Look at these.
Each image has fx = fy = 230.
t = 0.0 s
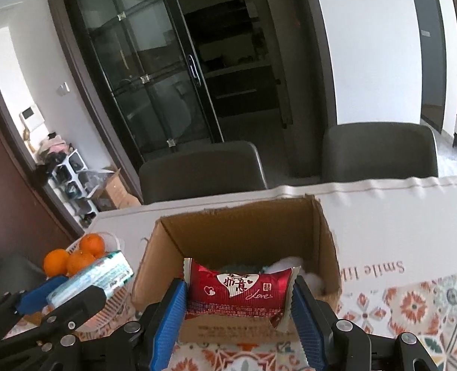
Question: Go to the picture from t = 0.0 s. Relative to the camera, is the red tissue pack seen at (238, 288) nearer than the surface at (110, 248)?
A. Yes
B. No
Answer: A.

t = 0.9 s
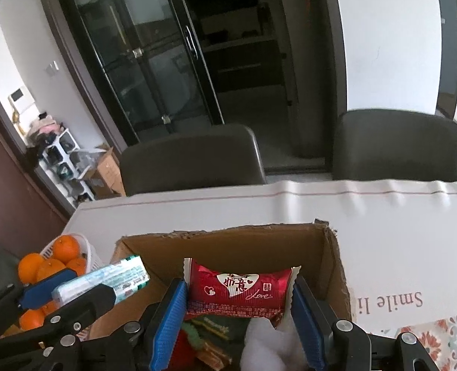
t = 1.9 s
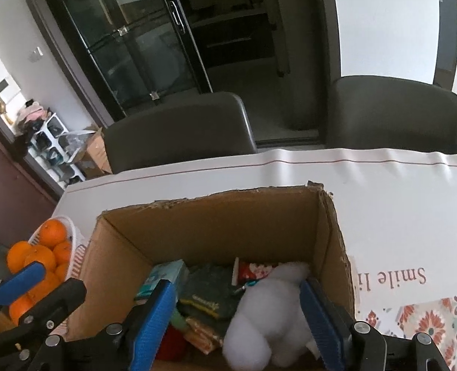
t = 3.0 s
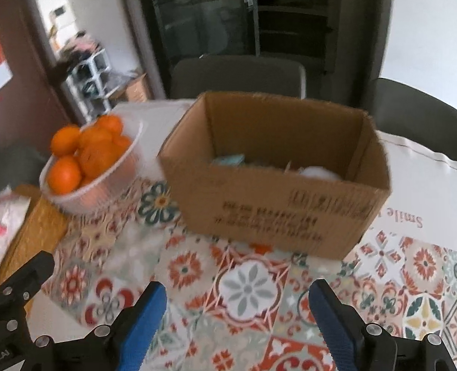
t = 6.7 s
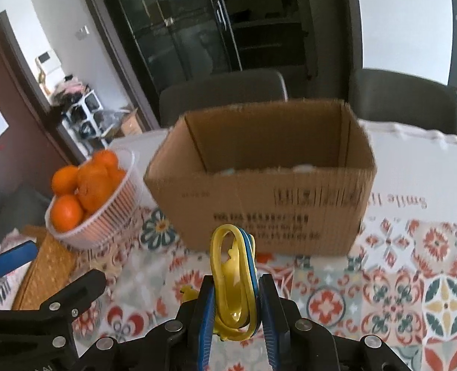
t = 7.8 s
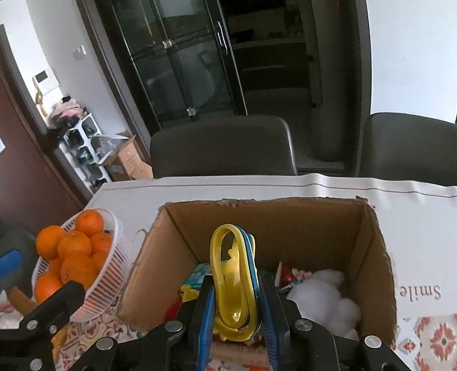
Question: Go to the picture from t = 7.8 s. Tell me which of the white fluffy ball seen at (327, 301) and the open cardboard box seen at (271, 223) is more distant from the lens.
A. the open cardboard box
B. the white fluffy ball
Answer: A.

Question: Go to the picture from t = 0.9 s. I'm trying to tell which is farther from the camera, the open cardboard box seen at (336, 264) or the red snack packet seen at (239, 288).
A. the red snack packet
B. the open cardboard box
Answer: B.

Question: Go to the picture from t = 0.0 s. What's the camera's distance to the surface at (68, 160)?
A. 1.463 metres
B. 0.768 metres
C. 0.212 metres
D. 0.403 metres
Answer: A.

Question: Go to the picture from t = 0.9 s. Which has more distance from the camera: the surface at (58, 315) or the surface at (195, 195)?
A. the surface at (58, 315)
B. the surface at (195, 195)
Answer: B.

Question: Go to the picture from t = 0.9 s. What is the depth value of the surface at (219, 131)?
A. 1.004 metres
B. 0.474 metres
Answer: B.

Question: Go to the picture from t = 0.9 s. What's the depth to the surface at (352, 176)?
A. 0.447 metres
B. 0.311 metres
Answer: A.

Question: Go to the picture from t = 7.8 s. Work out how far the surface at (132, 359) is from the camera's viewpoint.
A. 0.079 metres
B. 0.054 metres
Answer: B.

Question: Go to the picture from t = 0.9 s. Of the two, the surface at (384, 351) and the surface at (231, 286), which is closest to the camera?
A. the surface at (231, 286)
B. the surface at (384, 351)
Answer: B.

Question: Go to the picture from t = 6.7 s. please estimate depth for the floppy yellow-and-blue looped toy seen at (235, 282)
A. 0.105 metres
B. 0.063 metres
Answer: A.

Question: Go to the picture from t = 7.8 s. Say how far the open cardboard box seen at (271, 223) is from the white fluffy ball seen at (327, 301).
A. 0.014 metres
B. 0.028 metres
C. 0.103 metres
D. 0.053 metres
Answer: C.

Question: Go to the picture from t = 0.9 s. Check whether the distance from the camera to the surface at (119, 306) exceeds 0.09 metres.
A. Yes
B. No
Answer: A.

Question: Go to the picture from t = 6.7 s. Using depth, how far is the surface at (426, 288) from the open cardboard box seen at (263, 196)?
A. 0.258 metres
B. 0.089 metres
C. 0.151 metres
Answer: A.

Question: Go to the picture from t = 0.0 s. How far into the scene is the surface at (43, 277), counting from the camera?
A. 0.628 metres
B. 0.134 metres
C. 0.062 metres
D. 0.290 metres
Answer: A.

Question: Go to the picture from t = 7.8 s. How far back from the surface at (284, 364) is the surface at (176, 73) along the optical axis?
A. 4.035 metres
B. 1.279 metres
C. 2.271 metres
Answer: B.

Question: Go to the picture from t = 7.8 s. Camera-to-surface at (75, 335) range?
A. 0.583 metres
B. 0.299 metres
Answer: B.

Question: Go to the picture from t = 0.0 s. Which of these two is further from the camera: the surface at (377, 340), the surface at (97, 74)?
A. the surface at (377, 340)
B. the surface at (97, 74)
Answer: B.

